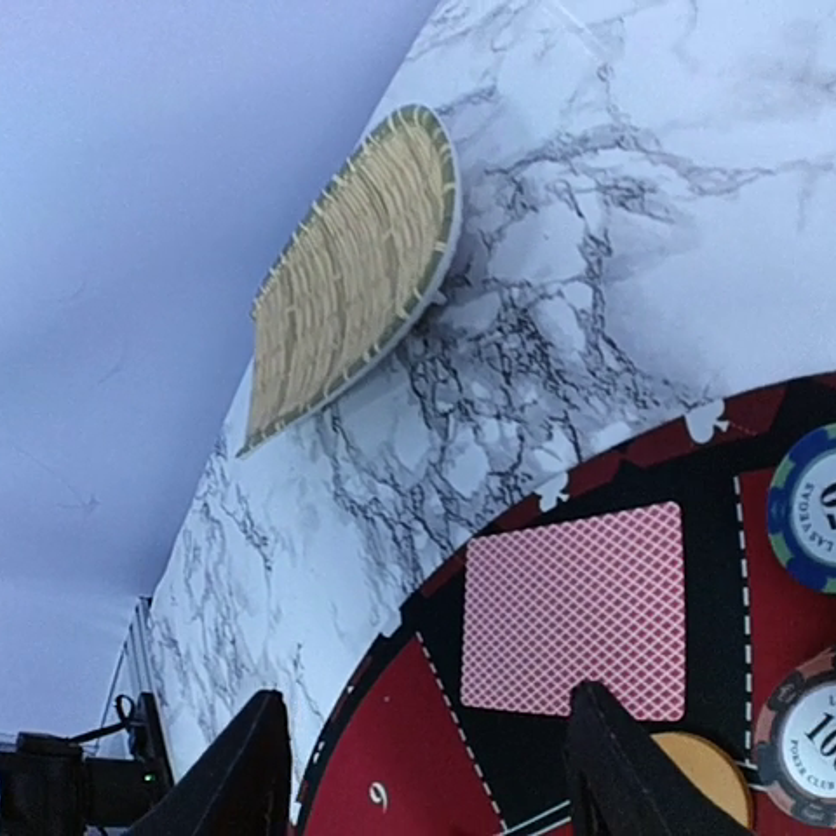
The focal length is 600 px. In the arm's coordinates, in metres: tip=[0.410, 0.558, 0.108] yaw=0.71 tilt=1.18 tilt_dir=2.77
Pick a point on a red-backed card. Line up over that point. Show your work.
Red-backed card: pixel (570, 601)
Going straight down, the gripper lands at: (669, 698)
Offset right in the picture ≈ -0.032 m
Offset up in the picture ≈ 0.035 m
Picture right, in the arm's axes = (cos(yaw), sin(yaw)) = (cos(0.71), sin(0.71)) = (0.758, 0.652)
Picture up, in the arm's axes = (-sin(yaw), cos(yaw)) = (-0.652, 0.758)
Move = offset right * picture right + offset up * picture up = -0.032 * (0.758, 0.652) + 0.035 * (-0.652, 0.758) = (-0.047, 0.006) m
Target = tip + move = (0.410, 0.558) + (-0.047, 0.006) = (0.363, 0.564) m
Length of the move = sqrt((-0.047)^2 + 0.006^2) = 0.047 m
Already lined up (within 0.02 m)? 0.047 >= 0.02, so no
